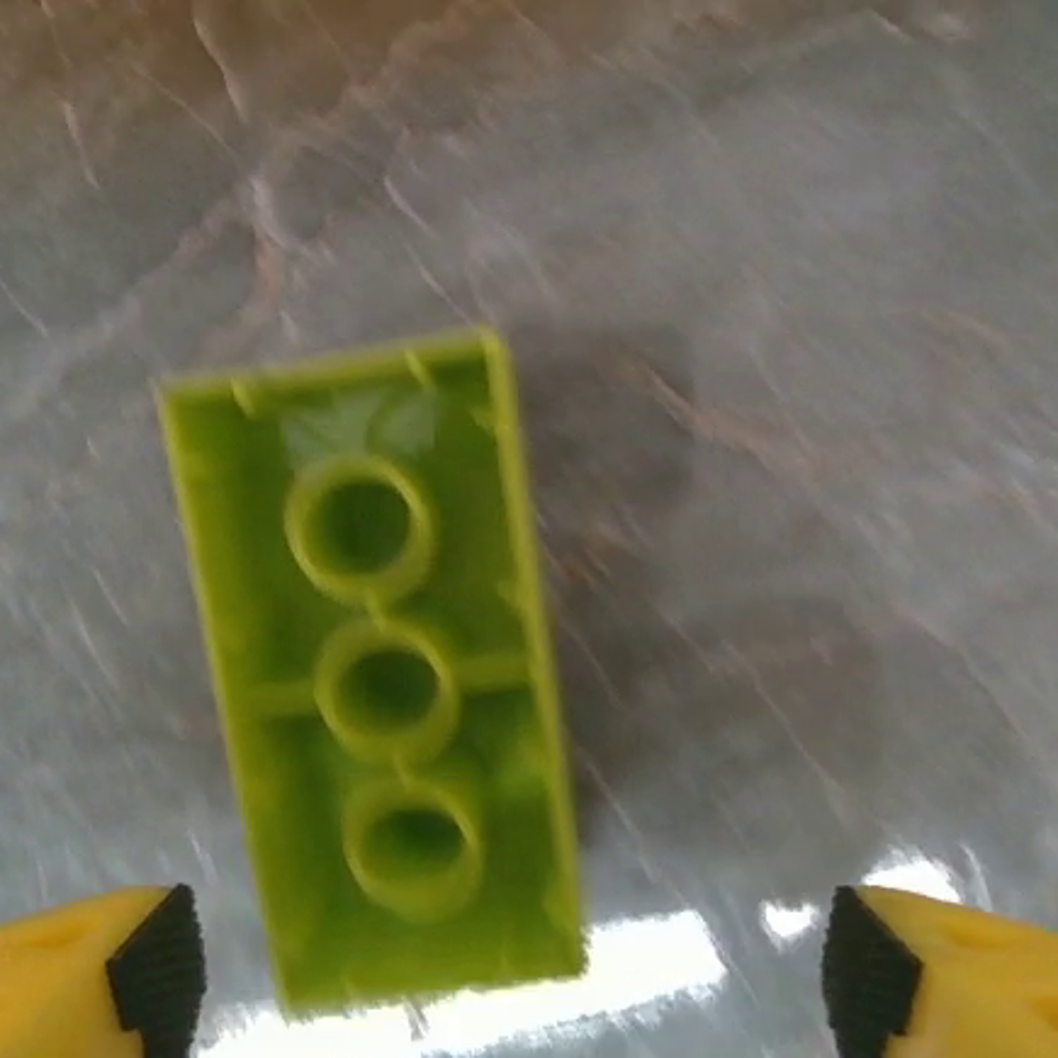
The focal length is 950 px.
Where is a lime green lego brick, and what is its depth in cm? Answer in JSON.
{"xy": [356, 497], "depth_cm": 9.6}
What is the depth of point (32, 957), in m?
0.075
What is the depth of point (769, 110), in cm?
10.1
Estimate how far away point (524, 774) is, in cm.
10.0
